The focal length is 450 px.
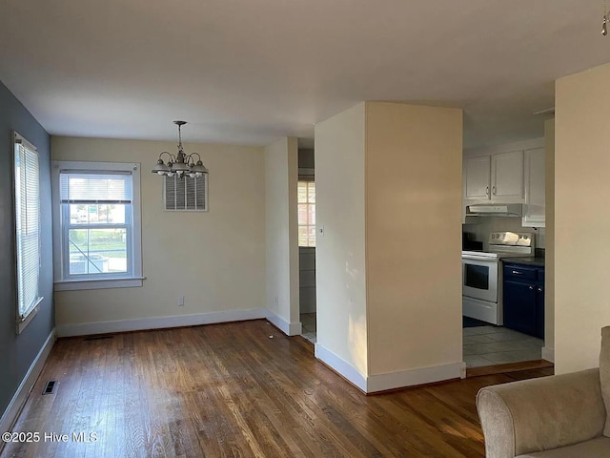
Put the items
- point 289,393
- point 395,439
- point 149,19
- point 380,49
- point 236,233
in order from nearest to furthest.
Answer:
point 149,19 < point 380,49 < point 395,439 < point 289,393 < point 236,233

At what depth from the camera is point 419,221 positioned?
12.4 ft

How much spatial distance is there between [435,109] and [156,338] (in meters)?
3.95

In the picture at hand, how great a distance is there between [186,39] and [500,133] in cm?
390

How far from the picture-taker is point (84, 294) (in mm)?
5395

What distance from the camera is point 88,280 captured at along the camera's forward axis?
5.40 m

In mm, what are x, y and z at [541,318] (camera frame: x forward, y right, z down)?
(5102, 2656, 999)

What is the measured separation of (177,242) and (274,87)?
3218 millimetres

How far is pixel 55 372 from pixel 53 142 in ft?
8.49

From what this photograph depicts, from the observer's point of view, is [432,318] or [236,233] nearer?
[432,318]

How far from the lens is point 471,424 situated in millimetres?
3098

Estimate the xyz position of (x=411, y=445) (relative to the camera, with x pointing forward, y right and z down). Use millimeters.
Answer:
(2836, 662, 1346)

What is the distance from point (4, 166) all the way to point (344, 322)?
9.36 feet

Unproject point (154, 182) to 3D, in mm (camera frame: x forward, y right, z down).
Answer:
(5668, -1870, -576)

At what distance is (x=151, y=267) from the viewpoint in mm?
5680

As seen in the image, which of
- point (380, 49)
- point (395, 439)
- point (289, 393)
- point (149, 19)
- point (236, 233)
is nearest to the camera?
point (149, 19)

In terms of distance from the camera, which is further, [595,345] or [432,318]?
[432,318]

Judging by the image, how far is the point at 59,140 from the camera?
17.2 ft

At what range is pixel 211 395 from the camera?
3652mm

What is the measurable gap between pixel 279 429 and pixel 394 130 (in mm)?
2402

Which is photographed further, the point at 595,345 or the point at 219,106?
the point at 219,106

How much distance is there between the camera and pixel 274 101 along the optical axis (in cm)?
355

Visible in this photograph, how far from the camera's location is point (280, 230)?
5594 mm
